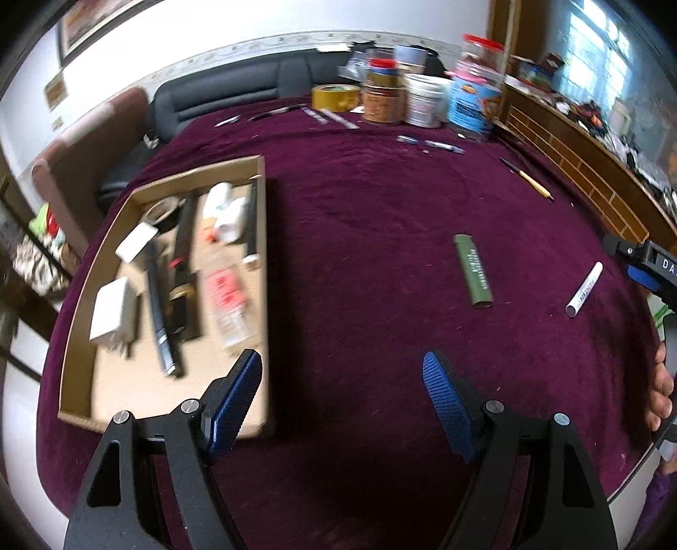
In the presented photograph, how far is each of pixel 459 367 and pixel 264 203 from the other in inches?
8.64

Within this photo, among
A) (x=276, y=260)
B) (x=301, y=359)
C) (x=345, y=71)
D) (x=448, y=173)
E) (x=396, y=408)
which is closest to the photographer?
(x=396, y=408)

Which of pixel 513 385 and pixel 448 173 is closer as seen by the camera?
pixel 513 385

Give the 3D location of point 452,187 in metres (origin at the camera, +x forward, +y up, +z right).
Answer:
(0.310, 0.133, 0.152)

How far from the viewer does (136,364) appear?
166 mm

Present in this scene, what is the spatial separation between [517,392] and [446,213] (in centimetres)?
20.8

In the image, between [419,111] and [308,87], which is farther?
[308,87]

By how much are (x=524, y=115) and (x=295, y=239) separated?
54.70 inches

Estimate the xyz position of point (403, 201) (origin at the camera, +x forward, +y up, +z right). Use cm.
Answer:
(28.7, 9.9, 7.4)

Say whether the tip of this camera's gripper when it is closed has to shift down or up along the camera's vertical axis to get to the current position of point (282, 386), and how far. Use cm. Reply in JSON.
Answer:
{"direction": "down", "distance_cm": 3.6}

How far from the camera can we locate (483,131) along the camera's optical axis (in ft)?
1.28

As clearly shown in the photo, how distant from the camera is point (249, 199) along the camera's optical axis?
0.873ft

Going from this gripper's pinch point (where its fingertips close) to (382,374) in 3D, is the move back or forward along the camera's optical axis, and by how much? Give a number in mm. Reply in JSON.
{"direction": "forward", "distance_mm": 45}

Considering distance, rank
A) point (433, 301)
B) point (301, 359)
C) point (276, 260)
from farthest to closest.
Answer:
point (276, 260), point (433, 301), point (301, 359)

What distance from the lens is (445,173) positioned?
12.99 inches

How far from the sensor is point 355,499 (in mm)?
124

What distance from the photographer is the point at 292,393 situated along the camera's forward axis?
0.17m

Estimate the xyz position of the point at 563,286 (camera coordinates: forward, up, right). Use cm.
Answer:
(21.9, -0.1, 26.0)

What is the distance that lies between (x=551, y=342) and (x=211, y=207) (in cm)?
37.2

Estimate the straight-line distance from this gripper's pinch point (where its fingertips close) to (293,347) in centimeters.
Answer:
6.7

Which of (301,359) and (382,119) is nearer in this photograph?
(301,359)

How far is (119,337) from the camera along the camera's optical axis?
16.5cm

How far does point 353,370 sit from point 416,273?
105mm

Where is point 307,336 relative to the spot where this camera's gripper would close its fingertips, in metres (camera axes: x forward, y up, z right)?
(0.062, -0.003, -0.024)

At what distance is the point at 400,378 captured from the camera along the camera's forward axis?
0.569ft

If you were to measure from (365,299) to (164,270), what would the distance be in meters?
0.19

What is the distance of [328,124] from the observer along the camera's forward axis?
1.403ft
